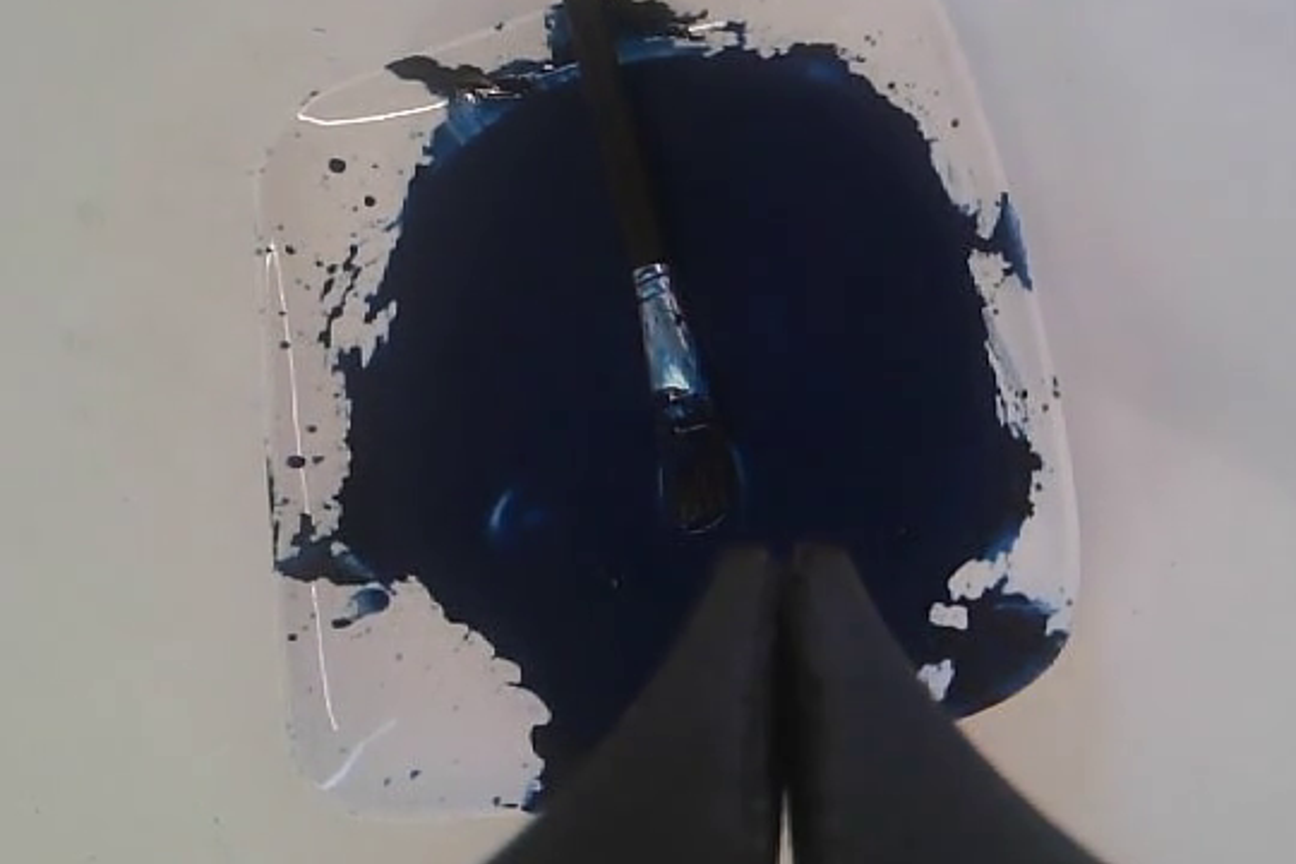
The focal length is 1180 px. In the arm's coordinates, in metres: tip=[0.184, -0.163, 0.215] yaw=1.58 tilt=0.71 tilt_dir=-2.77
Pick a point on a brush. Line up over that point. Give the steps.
Brush: pixel (702, 486)
Where the gripper would land: (991, 667)
Error right in the picture ≈ -0.079 m
Error up in the picture ≈ 0.049 m
Picture right, in the arm's axes = (cos(yaw), sin(yaw)) = (cos(1.58), sin(1.58)) = (-0.009, 1.000)
Picture up, in the arm's axes = (-sin(yaw), cos(yaw)) = (-1.000, -0.009)
Move = error right × picture right + error up × picture up = -0.079 × (-0.009, 1.000) + 0.049 × (-1.000, -0.009) = (-0.048, -0.079) m
Target = tip + move = (0.184, -0.163) + (-0.048, -0.079) = (0.136, -0.242) m
Distance to move = √((-0.048)² + (-0.079)²) = 0.092 m
Lined up before moving (within 0.02 m)? 0.092 ≥ 0.02, so no
